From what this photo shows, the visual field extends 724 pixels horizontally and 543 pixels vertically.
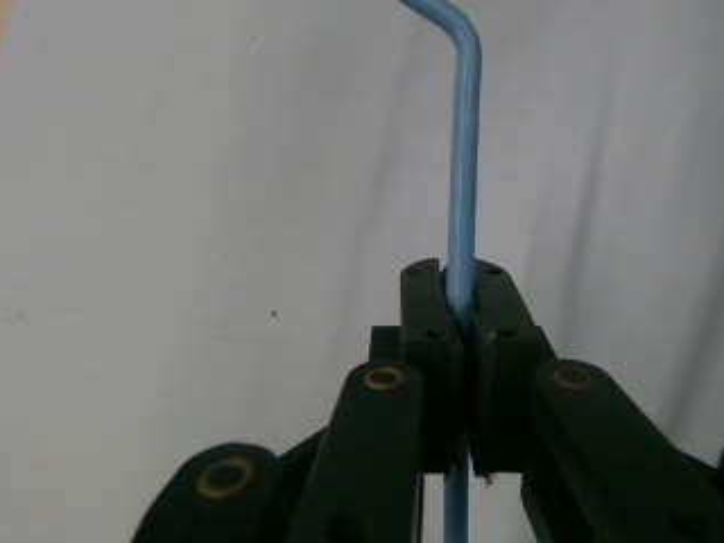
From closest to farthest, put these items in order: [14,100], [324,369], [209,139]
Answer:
[324,369], [209,139], [14,100]

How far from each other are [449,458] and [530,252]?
0.09 metres

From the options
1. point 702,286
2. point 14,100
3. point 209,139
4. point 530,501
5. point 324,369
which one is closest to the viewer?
point 530,501

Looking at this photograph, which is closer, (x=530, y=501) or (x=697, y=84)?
(x=530, y=501)

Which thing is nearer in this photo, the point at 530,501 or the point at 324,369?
the point at 530,501

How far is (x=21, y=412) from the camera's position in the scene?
0.23 m

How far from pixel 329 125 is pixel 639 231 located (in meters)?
0.12

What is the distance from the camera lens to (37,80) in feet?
0.91

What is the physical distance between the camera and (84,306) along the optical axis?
23.0 centimetres

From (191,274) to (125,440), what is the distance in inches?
2.82

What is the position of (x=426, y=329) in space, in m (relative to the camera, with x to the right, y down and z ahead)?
(0.011, 0.010, 0.083)

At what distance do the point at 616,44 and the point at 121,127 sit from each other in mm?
217

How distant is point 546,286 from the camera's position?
0.15m

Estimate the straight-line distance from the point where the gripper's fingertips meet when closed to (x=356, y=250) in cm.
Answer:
7.1

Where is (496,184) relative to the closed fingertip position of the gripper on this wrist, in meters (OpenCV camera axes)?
(0.026, -0.037, 0.049)

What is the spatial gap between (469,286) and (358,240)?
0.295 ft

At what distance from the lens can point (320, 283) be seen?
0.18 metres

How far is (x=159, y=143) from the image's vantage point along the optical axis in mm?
230

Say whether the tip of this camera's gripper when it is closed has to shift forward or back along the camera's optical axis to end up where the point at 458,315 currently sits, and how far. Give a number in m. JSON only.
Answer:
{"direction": "back", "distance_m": 0.020}

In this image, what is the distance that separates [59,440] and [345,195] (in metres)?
0.16

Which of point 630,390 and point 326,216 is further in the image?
point 326,216

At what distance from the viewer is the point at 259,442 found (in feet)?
0.59

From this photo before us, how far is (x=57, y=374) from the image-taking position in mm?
229

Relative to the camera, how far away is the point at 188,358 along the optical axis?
7.88 inches

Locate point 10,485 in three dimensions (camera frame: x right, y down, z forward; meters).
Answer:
(-0.154, 0.094, 0.227)

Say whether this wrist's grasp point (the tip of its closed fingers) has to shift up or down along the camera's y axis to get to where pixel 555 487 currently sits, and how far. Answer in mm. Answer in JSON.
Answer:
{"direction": "down", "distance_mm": 23}

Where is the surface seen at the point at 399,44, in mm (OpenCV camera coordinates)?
(15, -87, 188)
